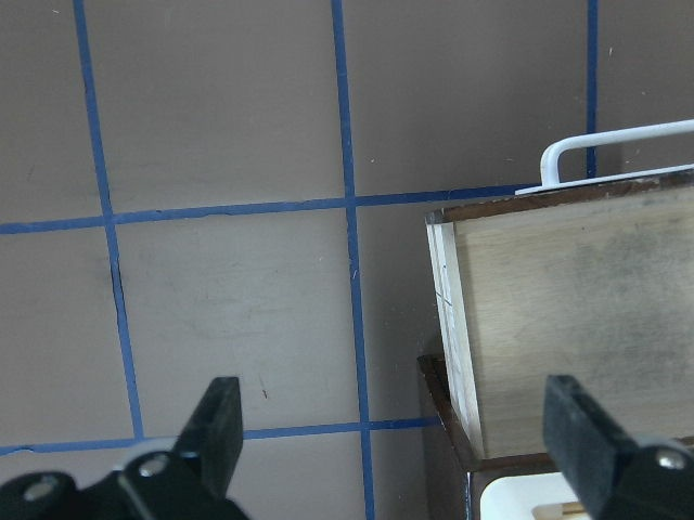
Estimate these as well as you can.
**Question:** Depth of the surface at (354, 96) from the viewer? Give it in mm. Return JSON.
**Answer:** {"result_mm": 486}

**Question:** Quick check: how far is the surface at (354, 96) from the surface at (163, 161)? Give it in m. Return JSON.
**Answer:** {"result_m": 0.195}

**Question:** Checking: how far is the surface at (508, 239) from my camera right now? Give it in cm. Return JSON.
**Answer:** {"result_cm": 38.9}

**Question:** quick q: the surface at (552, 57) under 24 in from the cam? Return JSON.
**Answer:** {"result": true}

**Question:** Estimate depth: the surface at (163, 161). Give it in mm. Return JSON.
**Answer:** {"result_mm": 492}

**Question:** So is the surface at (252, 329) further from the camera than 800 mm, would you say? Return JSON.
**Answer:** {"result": false}

